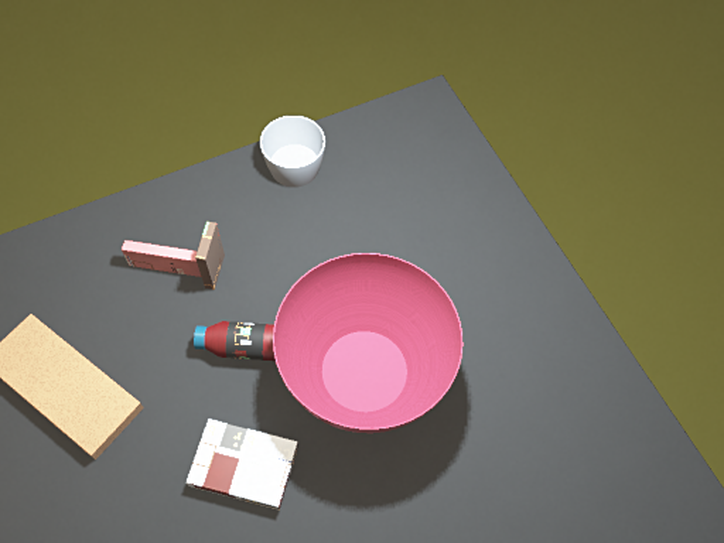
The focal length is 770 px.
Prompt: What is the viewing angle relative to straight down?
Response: Around 27°.

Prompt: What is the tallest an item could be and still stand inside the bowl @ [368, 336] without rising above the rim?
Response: Around 12 centimetres.

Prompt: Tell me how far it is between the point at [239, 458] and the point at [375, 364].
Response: Around 21 centimetres.

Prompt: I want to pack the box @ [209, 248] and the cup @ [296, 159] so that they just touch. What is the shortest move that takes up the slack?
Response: Around 13 centimetres.

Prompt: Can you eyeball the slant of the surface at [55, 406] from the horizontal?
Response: Around 0°.

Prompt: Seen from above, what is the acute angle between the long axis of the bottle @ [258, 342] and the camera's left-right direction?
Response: Around 3°.

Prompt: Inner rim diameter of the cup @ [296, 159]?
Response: Around 9 centimetres.

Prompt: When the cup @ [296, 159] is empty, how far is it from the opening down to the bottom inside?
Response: Around 6 centimetres.

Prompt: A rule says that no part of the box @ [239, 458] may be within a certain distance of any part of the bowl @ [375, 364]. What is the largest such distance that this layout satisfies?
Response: Around 5 centimetres.

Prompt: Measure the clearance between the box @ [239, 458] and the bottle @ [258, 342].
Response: Around 8 centimetres.

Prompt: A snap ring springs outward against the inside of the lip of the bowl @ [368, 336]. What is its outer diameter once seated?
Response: Around 22 centimetres.

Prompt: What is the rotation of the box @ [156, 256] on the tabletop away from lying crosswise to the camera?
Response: Around 9°.

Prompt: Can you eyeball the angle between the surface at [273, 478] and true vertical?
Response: Around 90°.

